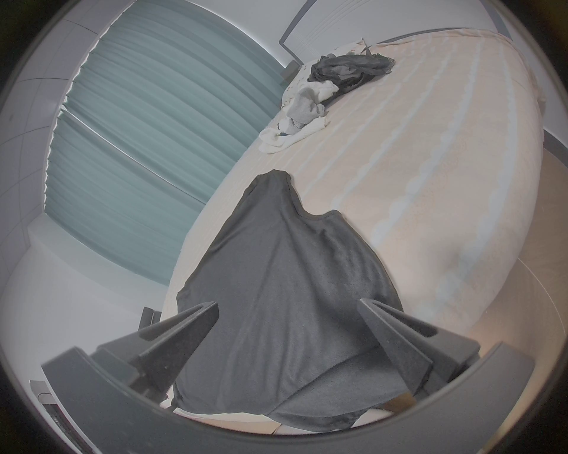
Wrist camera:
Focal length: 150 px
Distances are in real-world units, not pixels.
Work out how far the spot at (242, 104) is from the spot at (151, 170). Just about 46.4 in.
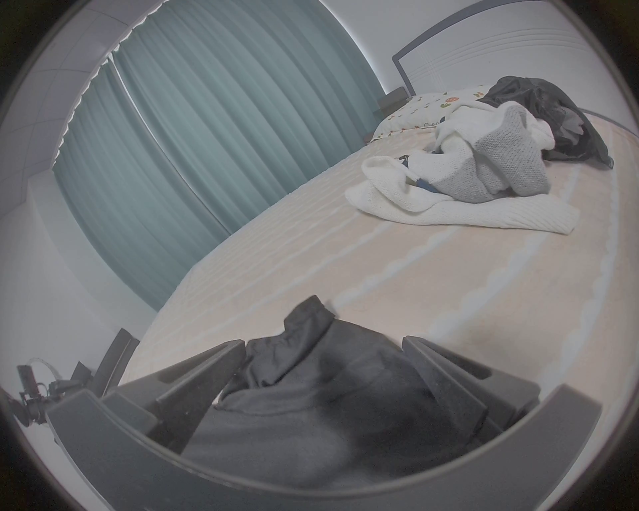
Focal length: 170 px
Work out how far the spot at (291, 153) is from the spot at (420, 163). Just about 47.9 in.
